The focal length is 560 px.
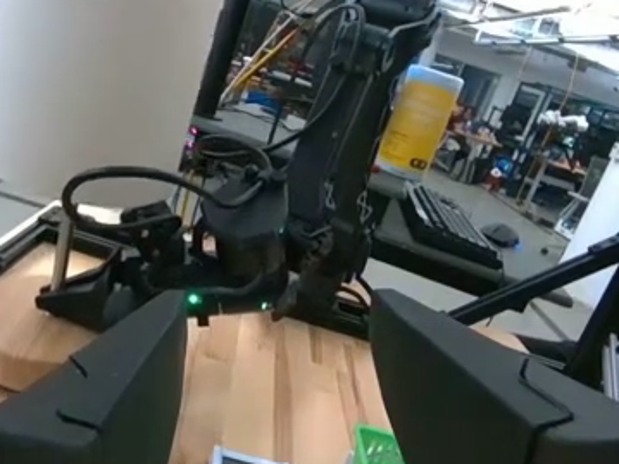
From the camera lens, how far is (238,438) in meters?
0.47

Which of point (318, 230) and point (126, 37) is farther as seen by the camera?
point (318, 230)

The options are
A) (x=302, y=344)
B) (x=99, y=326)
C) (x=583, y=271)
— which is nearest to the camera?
(x=99, y=326)

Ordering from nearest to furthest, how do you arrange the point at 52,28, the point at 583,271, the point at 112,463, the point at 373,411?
the point at 112,463 < the point at 52,28 < the point at 373,411 < the point at 583,271

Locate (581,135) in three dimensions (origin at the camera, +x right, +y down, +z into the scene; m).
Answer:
(2.134, -0.772, 4.715)

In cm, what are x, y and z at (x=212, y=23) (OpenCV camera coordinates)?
(-6.5, -14.1, 36.6)

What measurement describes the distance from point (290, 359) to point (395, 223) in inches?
20.64

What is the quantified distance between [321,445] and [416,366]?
0.45 metres

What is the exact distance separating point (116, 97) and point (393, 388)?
0.954 ft

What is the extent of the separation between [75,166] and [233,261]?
0.14 m

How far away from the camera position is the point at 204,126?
1015 millimetres

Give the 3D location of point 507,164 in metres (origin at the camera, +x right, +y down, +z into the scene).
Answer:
(1.632, -0.568, 4.908)

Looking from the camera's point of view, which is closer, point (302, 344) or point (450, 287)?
point (302, 344)

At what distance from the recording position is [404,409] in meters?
0.09

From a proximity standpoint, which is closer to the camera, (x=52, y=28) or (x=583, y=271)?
(x=52, y=28)

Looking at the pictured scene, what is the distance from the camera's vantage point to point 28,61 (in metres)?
0.32

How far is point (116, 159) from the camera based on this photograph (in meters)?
0.35

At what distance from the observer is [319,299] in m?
0.73

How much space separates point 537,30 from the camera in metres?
4.70

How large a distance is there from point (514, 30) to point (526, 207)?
4.761 ft

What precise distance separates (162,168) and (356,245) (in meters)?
0.36

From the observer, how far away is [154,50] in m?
0.33

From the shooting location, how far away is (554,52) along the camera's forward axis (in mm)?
4722
